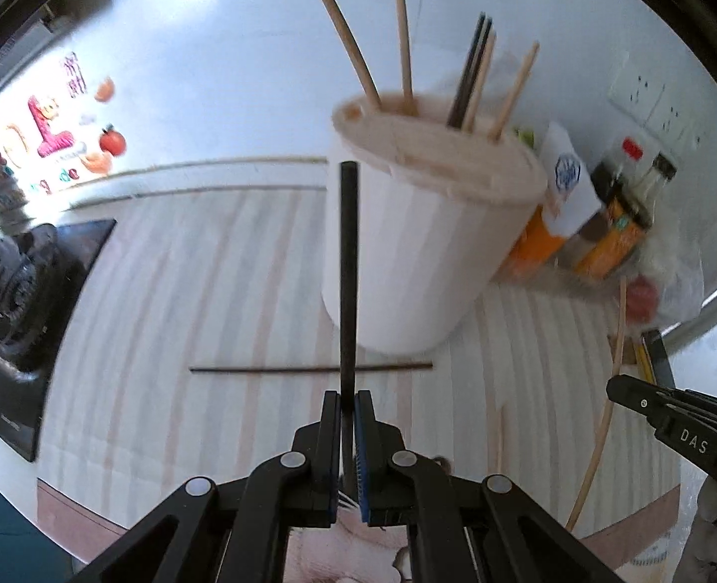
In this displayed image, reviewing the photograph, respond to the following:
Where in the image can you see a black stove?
(18,300)

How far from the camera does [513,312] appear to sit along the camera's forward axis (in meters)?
0.36

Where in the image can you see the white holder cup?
[422, 260]

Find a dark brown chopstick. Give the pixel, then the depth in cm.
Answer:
[313, 368], 29.3 cm

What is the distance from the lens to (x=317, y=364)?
0.30 metres

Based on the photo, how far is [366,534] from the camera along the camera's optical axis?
0.21 m

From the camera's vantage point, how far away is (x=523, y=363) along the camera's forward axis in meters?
0.32

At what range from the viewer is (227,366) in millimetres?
286

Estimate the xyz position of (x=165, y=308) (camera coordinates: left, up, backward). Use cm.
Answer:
(22.9, -1.6, -31.2)

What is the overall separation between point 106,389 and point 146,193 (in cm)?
34.2

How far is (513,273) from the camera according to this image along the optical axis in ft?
1.20

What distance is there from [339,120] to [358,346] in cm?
21.6

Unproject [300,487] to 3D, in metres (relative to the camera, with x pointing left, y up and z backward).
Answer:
(0.014, -0.050, -0.065)

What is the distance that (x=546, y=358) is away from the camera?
327mm

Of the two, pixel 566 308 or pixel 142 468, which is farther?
pixel 566 308

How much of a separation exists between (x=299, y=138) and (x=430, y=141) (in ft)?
0.86

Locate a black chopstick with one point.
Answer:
(349, 280)

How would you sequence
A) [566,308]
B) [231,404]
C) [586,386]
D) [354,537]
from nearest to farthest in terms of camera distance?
[354,537] < [231,404] < [586,386] < [566,308]

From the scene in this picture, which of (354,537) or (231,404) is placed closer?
(354,537)

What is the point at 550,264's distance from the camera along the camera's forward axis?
373 millimetres

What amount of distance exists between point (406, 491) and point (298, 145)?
0.42 meters
